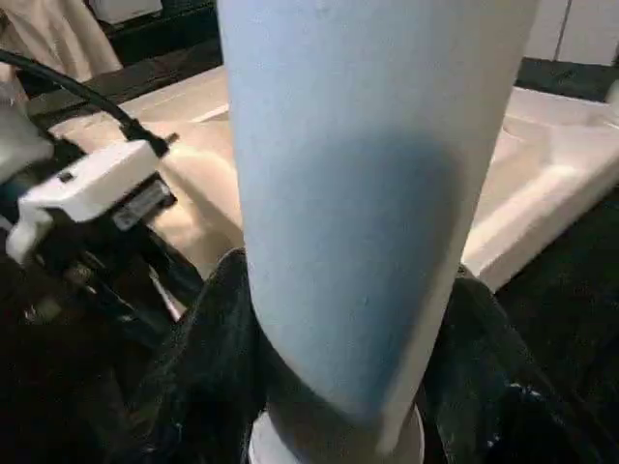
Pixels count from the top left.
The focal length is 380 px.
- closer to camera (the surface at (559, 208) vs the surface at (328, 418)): the surface at (328, 418)
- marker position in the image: not visible
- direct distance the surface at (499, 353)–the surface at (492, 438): 1.4 cm
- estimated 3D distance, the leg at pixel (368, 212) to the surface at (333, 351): 2.7 cm
